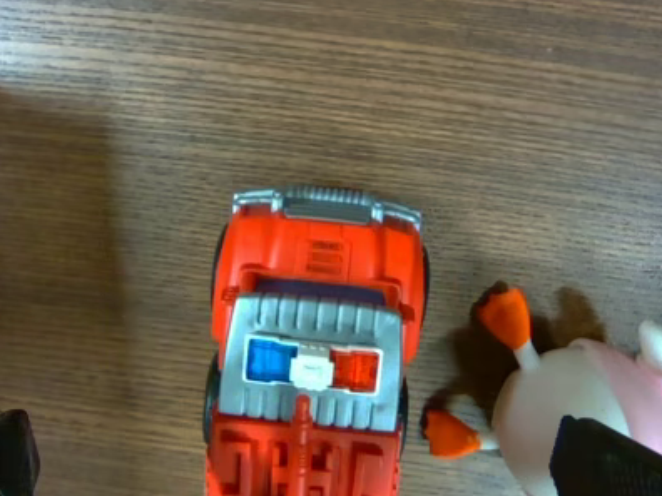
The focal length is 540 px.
Question: camera to pixel [321, 336] distance pls
A rough figure will do.
Answer: approx. 12 cm

Question: Could you work out the distance between pixel [373, 62] and pixel [156, 448]? A rough figure will do.
Answer: approx. 16 cm

Question: Estimate how far pixel [321, 336] lies from pixel [477, 4] in the physical scene. A rough figure will do.
Answer: approx. 12 cm

Question: Less than 40 cm between the lens and pixel [477, 4]?
Answer: yes

Question: Pixel [241, 288] is how far from pixel [405, 162]? A rough figure will do.
Answer: approx. 8 cm

